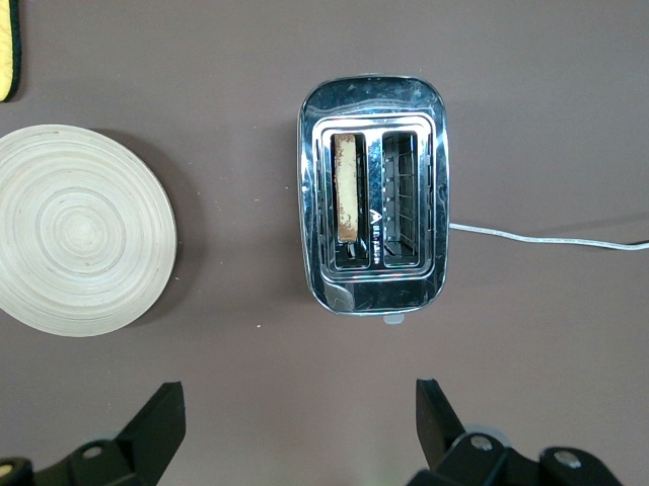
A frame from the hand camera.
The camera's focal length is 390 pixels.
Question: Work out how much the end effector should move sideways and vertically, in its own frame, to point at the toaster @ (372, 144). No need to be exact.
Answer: 6 cm to the right, 13 cm up

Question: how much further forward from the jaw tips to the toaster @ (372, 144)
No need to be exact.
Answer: Approximately 25 cm

